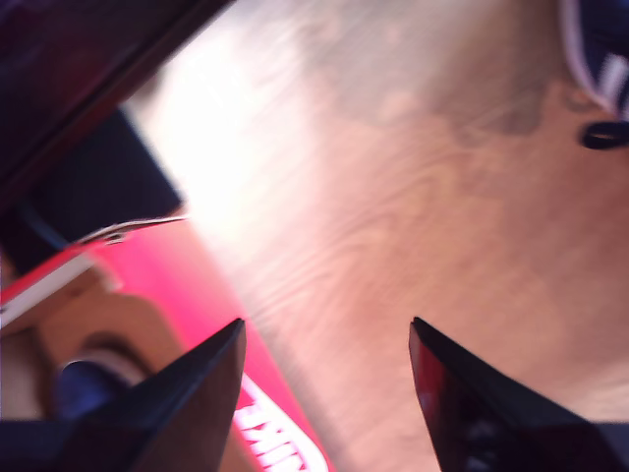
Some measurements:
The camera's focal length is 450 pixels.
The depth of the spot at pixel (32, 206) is 40.4 cm.
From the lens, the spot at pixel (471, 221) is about 31.9 cm away.
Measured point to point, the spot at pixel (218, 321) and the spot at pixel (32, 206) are 22.1 cm apart.
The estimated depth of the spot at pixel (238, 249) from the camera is 36.8 cm.
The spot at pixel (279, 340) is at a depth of 36.5 cm.
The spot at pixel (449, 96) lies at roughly 31.6 cm from the camera.
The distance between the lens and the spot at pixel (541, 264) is 31.0 cm.
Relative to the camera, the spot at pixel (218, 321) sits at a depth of 32.0 cm.
